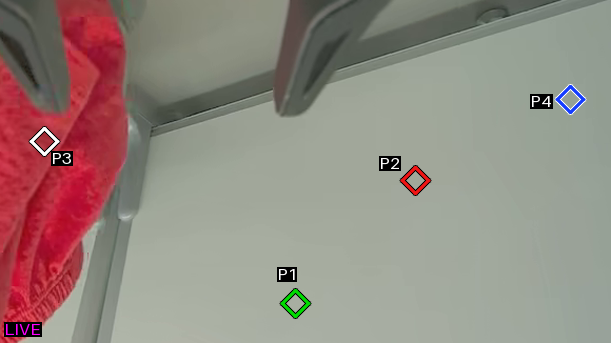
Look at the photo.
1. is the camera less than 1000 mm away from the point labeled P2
Yes.
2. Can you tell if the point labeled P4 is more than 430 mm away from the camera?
Yes.
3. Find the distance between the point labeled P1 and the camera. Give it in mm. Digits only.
623
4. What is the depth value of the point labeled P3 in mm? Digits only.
181
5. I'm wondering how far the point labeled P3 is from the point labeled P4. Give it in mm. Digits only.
565
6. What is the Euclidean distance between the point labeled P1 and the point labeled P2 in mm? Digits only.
199
